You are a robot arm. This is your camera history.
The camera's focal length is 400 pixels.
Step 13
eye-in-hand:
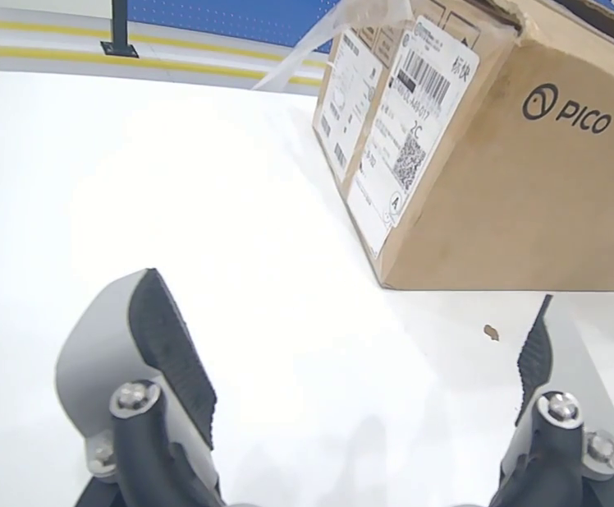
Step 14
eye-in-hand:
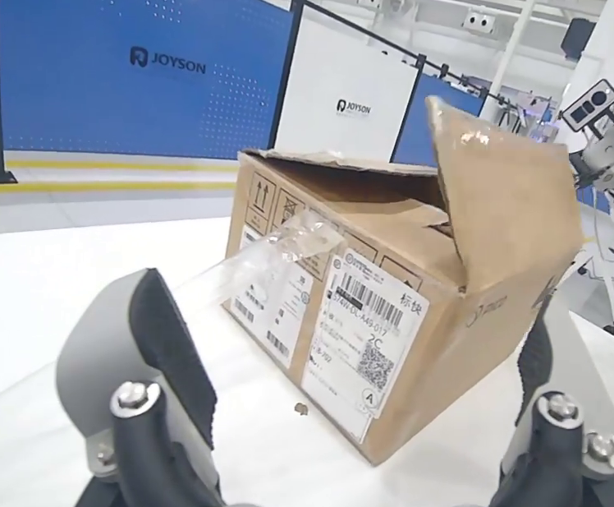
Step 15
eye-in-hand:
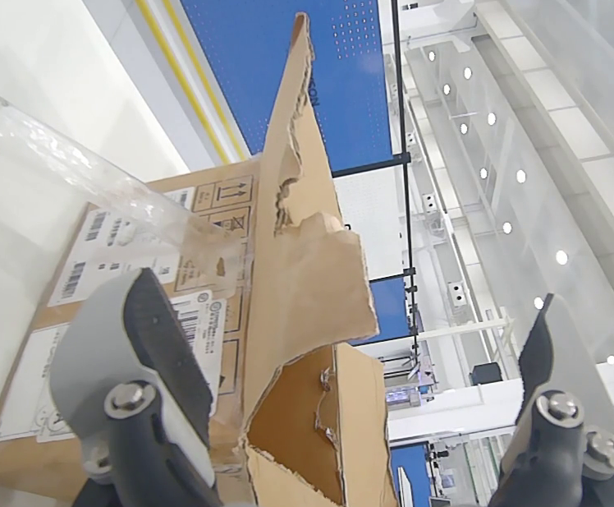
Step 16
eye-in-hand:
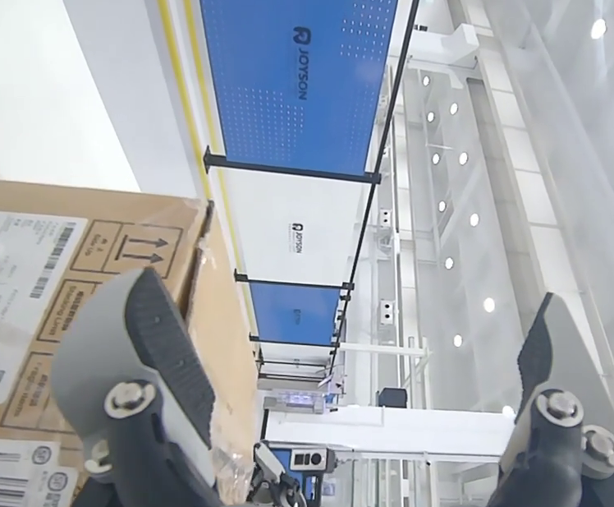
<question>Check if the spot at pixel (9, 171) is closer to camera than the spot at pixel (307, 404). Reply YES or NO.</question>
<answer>YES</answer>
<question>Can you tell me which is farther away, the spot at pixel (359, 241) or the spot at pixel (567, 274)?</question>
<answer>the spot at pixel (567, 274)</answer>
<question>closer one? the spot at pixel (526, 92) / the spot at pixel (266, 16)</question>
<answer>the spot at pixel (266, 16)</answer>
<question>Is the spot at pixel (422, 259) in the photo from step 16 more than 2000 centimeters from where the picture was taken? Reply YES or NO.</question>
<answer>NO</answer>
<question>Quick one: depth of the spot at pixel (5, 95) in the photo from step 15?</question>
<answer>roughly 31.3 centimeters</answer>
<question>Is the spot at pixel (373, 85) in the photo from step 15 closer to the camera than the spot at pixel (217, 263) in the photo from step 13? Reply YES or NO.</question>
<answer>NO</answer>
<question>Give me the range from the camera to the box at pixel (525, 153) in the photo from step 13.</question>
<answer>roughly 21.3 centimeters</answer>
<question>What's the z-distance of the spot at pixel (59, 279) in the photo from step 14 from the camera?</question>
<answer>roughly 41.1 centimeters</answer>
